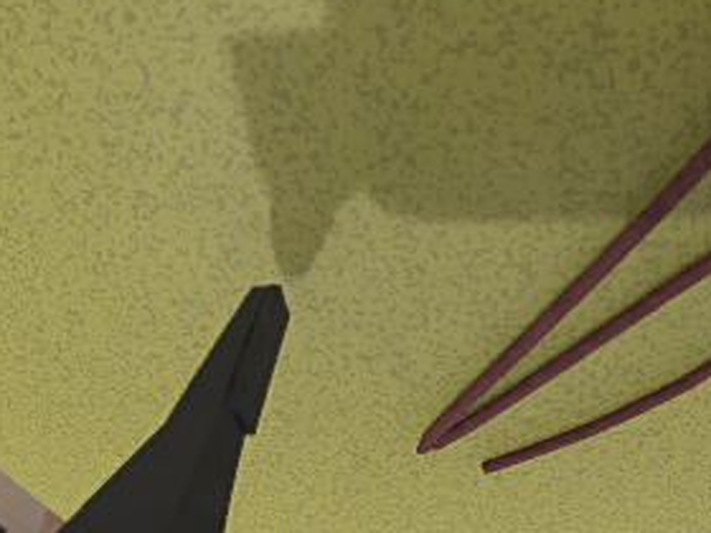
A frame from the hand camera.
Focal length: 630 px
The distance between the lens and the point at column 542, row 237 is 9 cm.
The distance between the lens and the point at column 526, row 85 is 8 cm.
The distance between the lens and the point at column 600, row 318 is 11 cm.
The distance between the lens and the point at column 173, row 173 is 10 cm.
